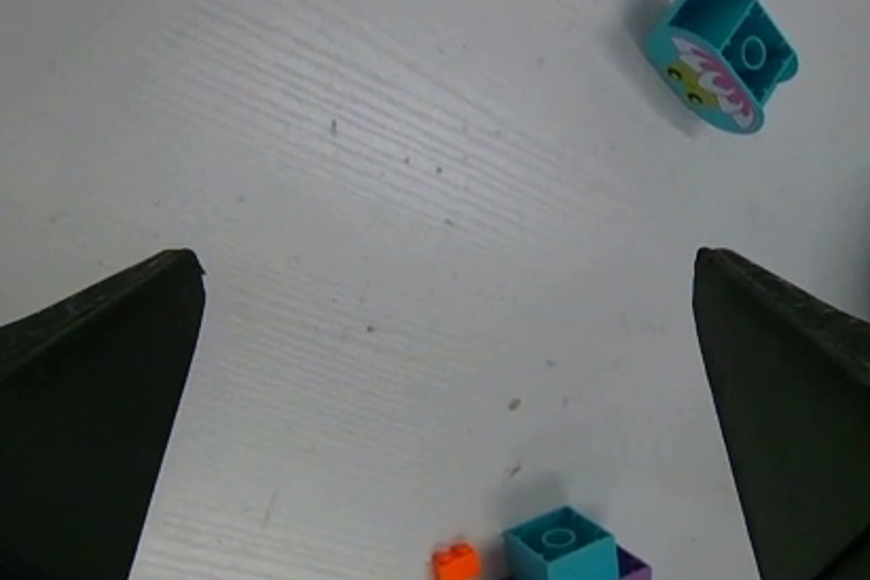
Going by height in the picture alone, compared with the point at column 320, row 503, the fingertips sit higher.
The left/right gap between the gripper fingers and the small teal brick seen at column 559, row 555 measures 3.8 cm right.
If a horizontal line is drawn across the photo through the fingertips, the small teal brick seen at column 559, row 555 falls below it.
